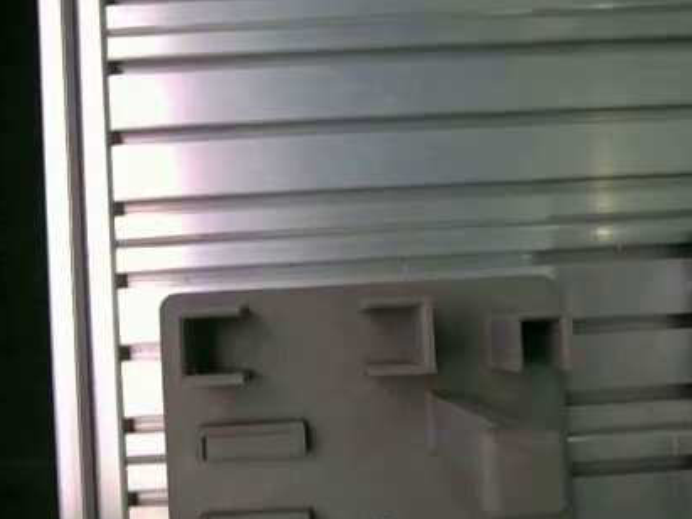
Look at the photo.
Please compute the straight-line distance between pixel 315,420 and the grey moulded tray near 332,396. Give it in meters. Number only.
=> 0.016
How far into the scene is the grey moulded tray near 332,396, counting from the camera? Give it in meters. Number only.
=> 0.355
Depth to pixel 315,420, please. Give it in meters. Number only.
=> 0.353
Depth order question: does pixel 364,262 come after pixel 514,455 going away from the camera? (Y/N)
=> Y
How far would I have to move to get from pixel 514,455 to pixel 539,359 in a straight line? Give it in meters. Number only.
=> 0.140
